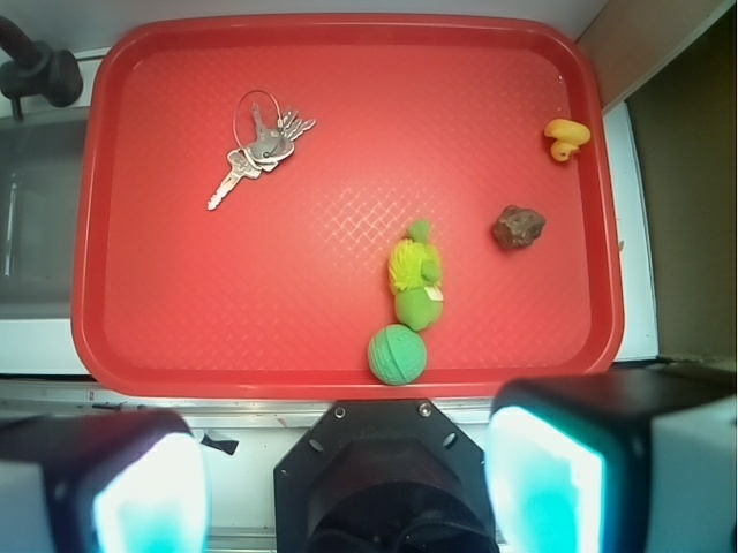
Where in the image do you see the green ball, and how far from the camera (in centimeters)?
[396, 354], 25.1 centimetres
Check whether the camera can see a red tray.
Yes
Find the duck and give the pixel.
[564, 138]
